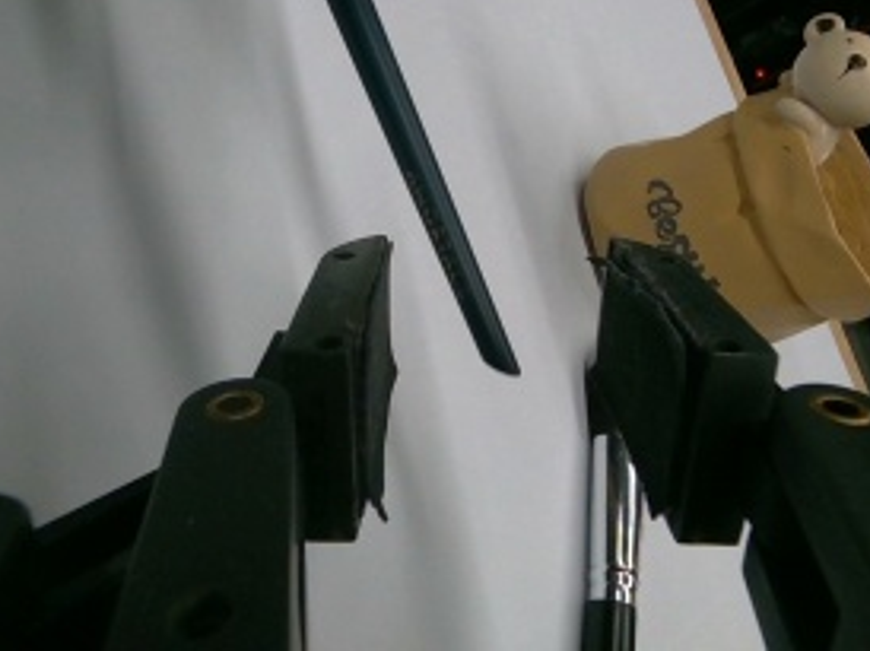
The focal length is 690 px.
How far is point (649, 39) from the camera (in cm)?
35.9
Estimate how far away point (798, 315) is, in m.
0.204
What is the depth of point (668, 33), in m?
0.383
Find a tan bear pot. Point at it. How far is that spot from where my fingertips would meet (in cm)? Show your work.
Where the fingertips would meet: pixel (491, 309), depth: about 11.2 cm
Tan bear pot: pixel (722, 195), depth: about 20.5 cm
Forward = object depth - fingertip depth = 20.5 - 11.2 = 9.3 cm
Right of the fingertips: about 7.6 cm
Down from the fingertips: about -2.9 cm
Total distance = sqrt(forward^2 + right^2 + down^2) = sqrt(9.3^2 + 7.6^2 + (-2.9)^2) = 12.4 cm
